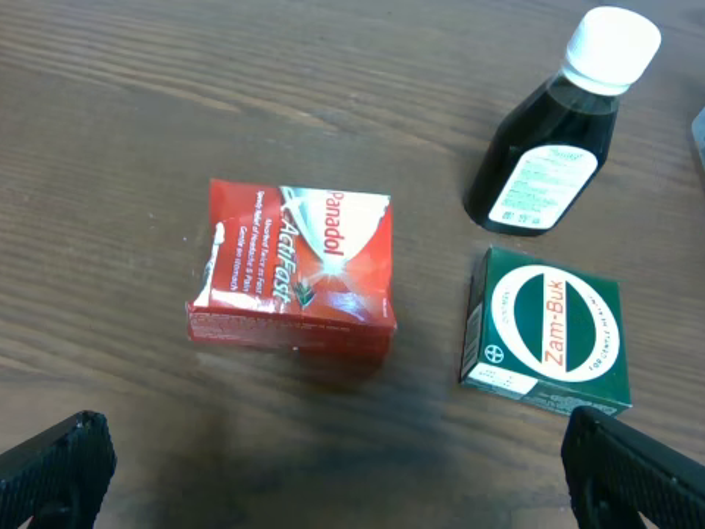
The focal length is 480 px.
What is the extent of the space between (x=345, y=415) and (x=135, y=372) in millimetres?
90

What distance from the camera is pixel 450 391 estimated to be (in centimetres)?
21.2

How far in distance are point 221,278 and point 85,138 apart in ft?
0.485

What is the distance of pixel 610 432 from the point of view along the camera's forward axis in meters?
0.083

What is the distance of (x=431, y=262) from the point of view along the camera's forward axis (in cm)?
24.9

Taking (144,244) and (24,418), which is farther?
(144,244)

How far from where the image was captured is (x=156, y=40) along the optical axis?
1.059 feet

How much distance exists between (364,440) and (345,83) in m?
0.234

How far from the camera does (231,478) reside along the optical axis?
0.586 ft

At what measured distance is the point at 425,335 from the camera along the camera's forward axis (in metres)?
0.225

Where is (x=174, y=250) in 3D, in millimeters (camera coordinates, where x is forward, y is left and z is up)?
(231, 88, 7)

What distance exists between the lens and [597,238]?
0.275 metres

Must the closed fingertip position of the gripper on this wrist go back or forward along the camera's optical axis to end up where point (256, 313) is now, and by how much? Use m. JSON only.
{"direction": "forward", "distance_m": 0.091}

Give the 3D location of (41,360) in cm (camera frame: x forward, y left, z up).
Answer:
(19.2, 13.0, -4.0)

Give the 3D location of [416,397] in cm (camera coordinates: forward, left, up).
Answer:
(20.8, -2.7, -5.7)

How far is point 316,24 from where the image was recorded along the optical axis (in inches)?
14.15

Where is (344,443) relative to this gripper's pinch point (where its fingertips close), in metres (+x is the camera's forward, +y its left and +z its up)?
(0.097, -0.003, -0.038)

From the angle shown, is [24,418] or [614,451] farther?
[24,418]

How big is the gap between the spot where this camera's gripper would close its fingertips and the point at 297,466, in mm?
101

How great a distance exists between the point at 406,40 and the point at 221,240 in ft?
0.817

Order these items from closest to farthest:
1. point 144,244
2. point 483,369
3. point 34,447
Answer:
point 34,447 → point 483,369 → point 144,244

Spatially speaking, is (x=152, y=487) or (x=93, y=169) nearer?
(x=152, y=487)

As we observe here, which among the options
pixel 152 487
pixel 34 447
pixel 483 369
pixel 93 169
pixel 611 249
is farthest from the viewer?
pixel 611 249

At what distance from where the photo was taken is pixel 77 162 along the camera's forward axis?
25.3cm

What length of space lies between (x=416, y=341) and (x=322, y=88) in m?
0.185

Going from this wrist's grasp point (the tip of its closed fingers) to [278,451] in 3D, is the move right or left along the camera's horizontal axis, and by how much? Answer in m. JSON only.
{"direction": "left", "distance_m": 0.023}

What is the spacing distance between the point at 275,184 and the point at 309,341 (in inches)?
4.01
